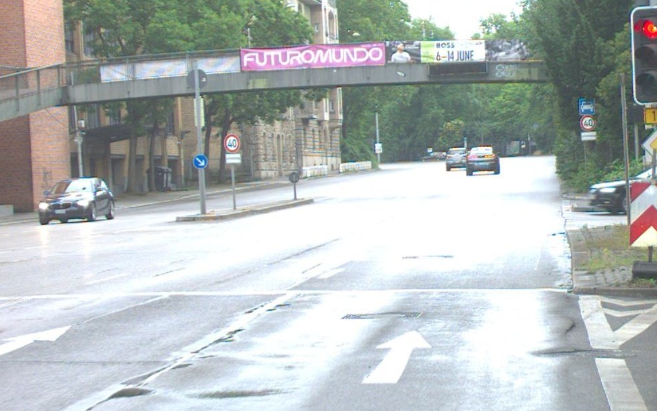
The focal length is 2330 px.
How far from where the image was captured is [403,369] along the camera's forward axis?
1749 centimetres

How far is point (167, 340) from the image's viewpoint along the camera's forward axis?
2048 cm

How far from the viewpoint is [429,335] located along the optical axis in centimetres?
2068

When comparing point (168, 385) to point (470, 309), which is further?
point (470, 309)

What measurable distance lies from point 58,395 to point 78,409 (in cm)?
92

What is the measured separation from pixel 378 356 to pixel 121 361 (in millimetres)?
2006

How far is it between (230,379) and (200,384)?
51 centimetres

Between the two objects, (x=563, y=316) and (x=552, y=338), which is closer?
(x=552, y=338)

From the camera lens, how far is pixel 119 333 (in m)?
21.3

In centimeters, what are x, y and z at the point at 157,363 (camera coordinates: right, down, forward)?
(-133, 123, 1827)

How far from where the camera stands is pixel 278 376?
57.0 feet

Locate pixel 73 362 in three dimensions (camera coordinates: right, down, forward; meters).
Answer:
(-1.98, 1.21, 18.16)

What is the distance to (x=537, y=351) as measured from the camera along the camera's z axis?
742 inches

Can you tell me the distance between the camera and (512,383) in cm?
1624

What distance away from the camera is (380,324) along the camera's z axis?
21.9m

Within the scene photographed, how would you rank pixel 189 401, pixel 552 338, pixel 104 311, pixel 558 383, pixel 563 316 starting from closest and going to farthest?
pixel 189 401
pixel 558 383
pixel 552 338
pixel 563 316
pixel 104 311

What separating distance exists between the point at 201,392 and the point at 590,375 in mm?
2822

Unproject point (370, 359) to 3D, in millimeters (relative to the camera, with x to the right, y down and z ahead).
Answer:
(323, 1181, 17909)

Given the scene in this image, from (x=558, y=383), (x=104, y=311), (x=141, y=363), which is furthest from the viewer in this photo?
(x=104, y=311)

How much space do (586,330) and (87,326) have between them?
483 cm

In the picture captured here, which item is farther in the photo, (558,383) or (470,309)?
(470,309)

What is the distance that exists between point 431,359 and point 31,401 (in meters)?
3.94

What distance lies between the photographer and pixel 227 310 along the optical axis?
79.1 ft
